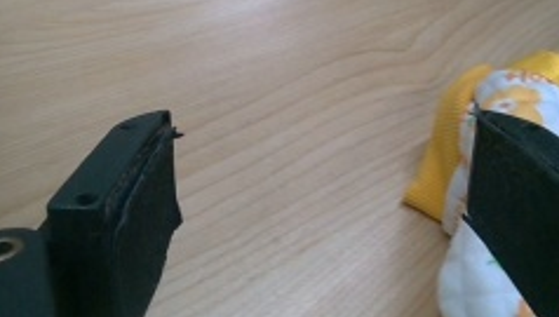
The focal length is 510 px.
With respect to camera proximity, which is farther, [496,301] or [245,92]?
[245,92]

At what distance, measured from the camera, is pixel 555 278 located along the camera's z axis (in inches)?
3.09

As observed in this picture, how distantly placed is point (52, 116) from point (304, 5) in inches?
6.02

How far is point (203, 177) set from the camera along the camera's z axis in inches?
8.75

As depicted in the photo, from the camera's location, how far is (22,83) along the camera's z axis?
0.24 metres

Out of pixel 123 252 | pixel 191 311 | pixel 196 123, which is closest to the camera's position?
pixel 123 252

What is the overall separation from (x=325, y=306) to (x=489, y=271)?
0.220ft

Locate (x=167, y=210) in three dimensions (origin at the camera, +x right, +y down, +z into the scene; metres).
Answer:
(-0.021, 0.009, 0.095)

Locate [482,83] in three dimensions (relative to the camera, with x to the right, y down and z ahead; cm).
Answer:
(8.1, -3.0, 20.4)

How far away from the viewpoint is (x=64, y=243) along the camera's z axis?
0.228 feet

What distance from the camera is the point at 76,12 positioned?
271 mm

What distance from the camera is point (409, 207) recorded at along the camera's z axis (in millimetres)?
225

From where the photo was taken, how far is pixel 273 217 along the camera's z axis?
0.705 ft

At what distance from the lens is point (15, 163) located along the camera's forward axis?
215 mm

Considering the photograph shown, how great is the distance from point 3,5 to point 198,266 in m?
0.19

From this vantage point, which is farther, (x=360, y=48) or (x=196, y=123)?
(x=360, y=48)

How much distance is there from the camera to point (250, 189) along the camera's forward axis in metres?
0.22

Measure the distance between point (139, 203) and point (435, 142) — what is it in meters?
0.17

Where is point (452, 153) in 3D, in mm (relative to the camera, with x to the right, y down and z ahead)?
(72, -2, 214)

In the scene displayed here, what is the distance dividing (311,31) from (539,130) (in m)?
0.20

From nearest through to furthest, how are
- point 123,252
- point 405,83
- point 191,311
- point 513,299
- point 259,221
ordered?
point 123,252, point 513,299, point 191,311, point 259,221, point 405,83

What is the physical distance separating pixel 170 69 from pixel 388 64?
117 mm

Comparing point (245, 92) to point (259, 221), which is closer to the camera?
point (259, 221)
